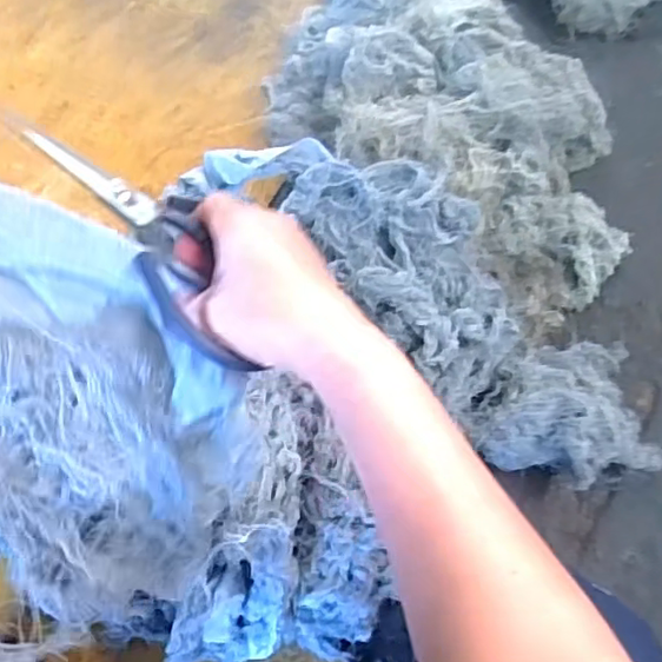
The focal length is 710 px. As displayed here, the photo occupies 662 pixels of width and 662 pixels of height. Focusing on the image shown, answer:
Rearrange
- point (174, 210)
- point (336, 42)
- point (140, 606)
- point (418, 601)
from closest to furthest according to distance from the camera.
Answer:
point (418, 601) < point (174, 210) < point (140, 606) < point (336, 42)

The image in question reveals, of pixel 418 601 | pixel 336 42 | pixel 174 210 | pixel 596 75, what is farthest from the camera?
pixel 596 75

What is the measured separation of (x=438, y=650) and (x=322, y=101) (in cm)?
85.6

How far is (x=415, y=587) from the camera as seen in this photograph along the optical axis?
1.065 ft

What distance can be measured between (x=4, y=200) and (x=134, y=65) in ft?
2.973

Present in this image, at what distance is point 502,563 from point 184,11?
1.115m

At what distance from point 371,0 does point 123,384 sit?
0.845m

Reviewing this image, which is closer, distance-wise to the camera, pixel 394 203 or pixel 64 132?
pixel 394 203

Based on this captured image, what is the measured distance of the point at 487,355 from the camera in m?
0.851

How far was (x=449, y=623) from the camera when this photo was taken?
1.021ft

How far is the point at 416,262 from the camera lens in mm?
815

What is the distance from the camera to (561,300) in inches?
36.67

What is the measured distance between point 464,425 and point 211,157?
0.428 meters

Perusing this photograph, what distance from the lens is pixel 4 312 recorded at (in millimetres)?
358

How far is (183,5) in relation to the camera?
46.68 inches

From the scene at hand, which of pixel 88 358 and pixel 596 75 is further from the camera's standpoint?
pixel 596 75

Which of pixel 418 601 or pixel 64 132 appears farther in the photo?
pixel 64 132

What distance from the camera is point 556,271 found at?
3.092 ft

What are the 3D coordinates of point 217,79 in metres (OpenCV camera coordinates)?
(-0.177, -0.386, 1.113)

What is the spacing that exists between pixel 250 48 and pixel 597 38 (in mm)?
537

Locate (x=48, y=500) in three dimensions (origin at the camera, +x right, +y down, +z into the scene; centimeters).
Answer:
(-18.0, 10.8, 43.7)

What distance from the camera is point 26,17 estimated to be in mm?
1162

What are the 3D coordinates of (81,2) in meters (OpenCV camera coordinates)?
(-0.412, -0.539, 1.180)
